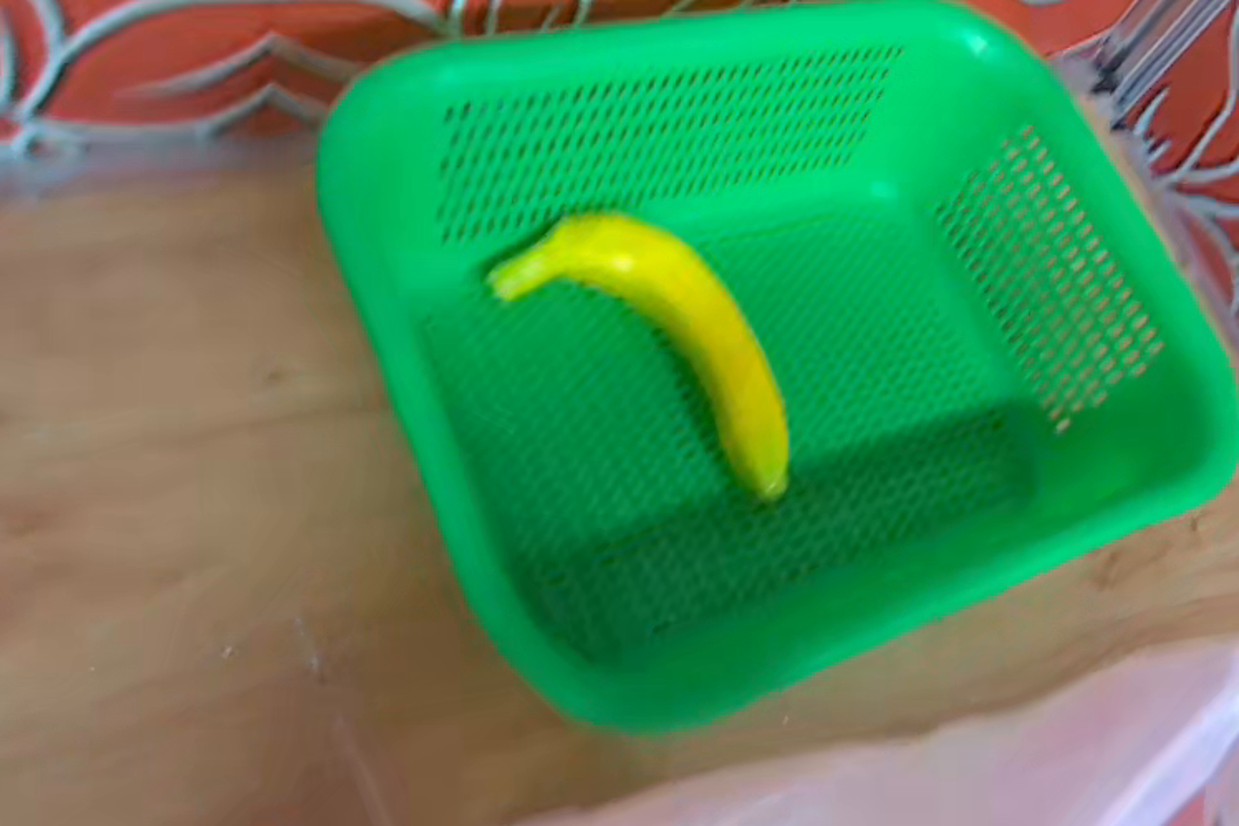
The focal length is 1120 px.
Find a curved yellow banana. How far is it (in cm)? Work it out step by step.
Pixel: (681, 316)
Opposite edges: (546, 235), (786, 420)
Span in the image = √((786 − 546)² + (420 − 235)²) = 303 px
True span ≈ 13.4 cm
Depth = focal length × true span / span in the image = 1120 × 13.4 / 303 = 49.5 cm
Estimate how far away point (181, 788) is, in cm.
39.5
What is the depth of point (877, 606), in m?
0.402
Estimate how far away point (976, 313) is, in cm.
60.0
